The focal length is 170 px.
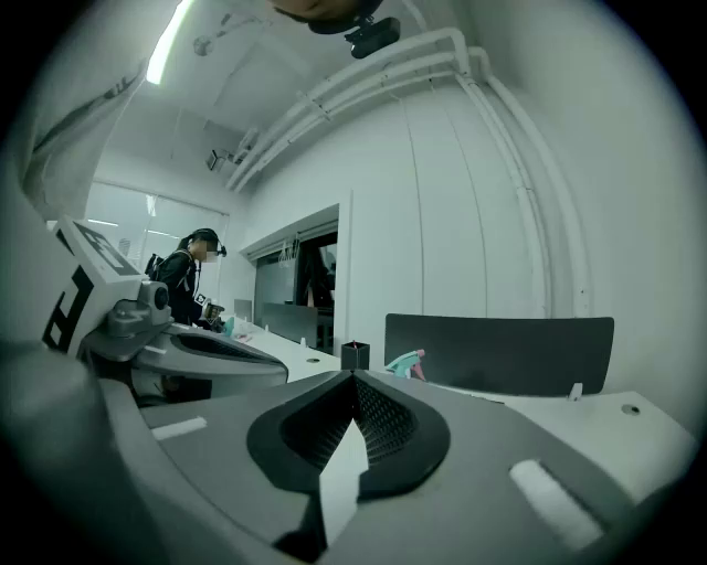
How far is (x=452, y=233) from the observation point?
709mm

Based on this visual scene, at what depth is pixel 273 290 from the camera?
6.708 feet

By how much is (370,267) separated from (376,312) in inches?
10.20

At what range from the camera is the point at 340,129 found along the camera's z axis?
1.245m

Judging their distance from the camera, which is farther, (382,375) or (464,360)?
(464,360)

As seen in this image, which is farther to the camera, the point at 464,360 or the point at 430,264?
the point at 430,264

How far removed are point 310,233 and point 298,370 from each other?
3.976 feet

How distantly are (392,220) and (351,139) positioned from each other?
0.916 metres

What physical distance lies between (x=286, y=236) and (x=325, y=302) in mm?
816

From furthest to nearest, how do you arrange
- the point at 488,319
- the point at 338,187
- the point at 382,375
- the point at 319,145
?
the point at 319,145
the point at 338,187
the point at 488,319
the point at 382,375

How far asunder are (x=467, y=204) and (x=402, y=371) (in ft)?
2.620

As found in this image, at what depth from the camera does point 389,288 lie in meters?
0.874

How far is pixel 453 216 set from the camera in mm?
706

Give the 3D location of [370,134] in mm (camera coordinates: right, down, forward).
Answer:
(128, -1153, 1036)

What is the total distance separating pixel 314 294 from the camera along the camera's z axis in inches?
65.52

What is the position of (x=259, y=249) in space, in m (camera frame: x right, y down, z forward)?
(-1.308, -0.448, 2.091)

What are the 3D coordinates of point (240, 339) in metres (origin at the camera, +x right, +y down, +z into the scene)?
(-0.731, 0.367, 0.919)

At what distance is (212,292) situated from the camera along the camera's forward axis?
195.0 centimetres

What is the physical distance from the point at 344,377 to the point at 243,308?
196.5 cm

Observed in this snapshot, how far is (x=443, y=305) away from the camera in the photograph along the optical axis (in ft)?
2.337

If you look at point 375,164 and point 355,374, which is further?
point 375,164

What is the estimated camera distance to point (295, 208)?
1465mm

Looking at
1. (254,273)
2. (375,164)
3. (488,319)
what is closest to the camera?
(488,319)
